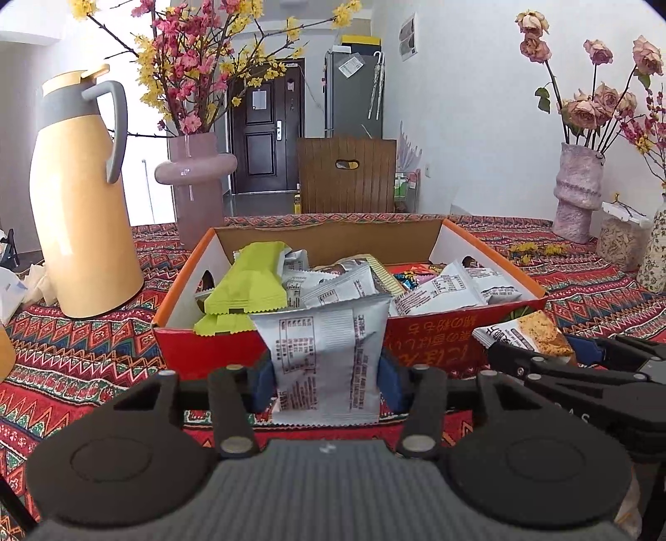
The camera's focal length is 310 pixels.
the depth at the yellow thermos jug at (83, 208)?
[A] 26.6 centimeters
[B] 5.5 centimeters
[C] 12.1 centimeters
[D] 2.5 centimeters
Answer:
[A]
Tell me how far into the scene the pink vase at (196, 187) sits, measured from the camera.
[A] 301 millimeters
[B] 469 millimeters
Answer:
[B]
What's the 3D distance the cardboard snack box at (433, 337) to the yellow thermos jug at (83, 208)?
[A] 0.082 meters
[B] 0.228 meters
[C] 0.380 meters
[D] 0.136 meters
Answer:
[C]
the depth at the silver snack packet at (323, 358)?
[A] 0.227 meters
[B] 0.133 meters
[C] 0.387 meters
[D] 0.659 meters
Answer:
[B]
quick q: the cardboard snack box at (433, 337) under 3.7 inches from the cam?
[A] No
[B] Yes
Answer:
[A]
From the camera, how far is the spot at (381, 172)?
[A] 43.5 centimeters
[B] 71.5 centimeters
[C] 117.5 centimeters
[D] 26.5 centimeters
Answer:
[C]
